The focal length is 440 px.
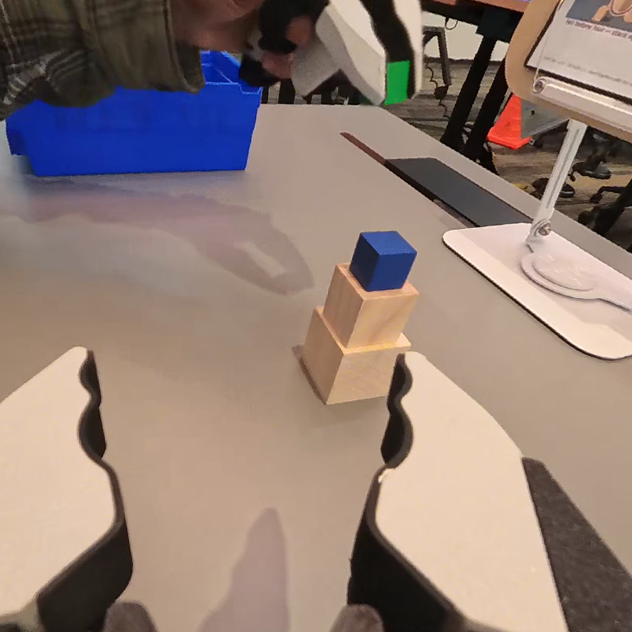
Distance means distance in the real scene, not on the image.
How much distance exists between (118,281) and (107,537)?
13.96 inches

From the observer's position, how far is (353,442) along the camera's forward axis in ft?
0.96

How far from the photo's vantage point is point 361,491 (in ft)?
0.87

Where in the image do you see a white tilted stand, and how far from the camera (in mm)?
(574, 285), 508 mm

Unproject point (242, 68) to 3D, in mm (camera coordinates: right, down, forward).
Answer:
(-62, -185, 367)

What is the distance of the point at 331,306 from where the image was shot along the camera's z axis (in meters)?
0.30

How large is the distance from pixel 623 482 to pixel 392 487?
0.32 metres

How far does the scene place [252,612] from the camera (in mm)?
194

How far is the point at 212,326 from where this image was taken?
0.36 m

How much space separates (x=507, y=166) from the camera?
3.48 meters

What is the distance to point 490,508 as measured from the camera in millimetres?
77

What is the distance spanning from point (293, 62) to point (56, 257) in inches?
10.13

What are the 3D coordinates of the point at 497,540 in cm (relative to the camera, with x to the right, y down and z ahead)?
(2.8, 3.6, 7.1)

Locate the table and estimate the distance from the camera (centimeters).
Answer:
(119, 308), 35.0 centimeters

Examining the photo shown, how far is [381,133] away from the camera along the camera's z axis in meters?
0.86
